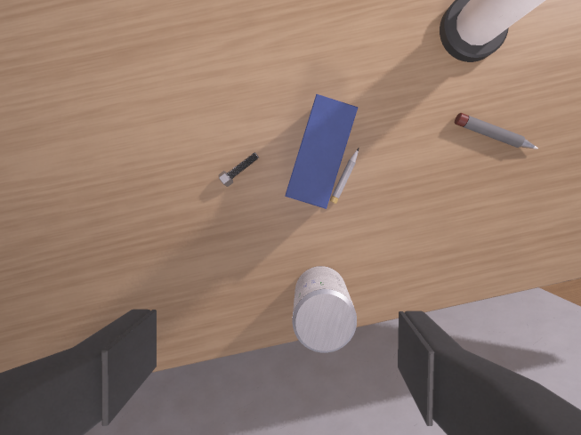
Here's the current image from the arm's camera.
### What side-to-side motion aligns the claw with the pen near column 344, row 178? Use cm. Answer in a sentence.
To be in line with the pen near column 344, row 178, the fingertips should slide 6.5 cm to the right.

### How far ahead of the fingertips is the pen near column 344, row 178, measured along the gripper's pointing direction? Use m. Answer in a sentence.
Depth-wise, along the approach, the pen near column 344, row 178 lies in front of the fingers by 0.340 m.

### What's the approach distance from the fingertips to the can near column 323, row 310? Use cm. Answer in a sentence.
Ignoring sideways offset, the can near column 323, row 310 is ahead of the fingertips along the gripper's axis by 24.1 cm.

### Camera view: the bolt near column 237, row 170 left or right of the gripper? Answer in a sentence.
The side of the gripper that the bolt near column 237, row 170 is on is the left.

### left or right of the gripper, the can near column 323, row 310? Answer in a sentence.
To grasp the can near column 323, row 310, the jaws have to slide right.

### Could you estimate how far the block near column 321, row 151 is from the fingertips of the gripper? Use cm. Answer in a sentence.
From the fingertips, the distance to the block near column 321, row 151 comes to 29.9 cm.

